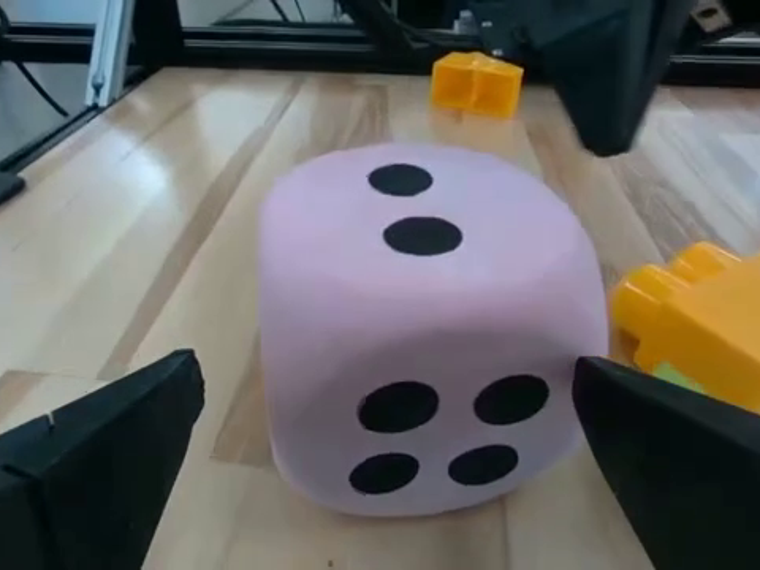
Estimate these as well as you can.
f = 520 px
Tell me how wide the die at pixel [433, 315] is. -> about 0.073 m
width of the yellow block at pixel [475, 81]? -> about 0.043 m
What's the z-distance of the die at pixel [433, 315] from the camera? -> about 0.097 m
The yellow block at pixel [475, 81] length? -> about 0.066 m
